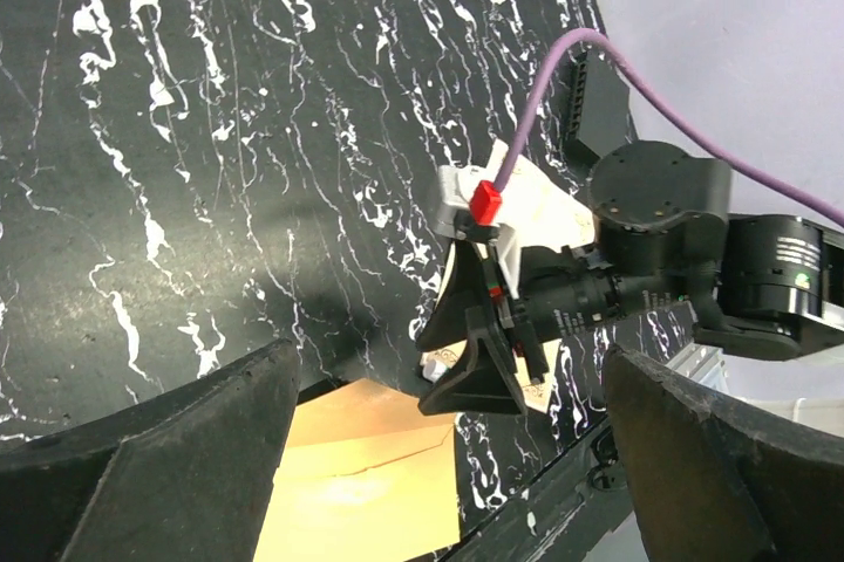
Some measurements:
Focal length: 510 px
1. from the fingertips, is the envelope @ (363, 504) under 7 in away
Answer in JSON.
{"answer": false}
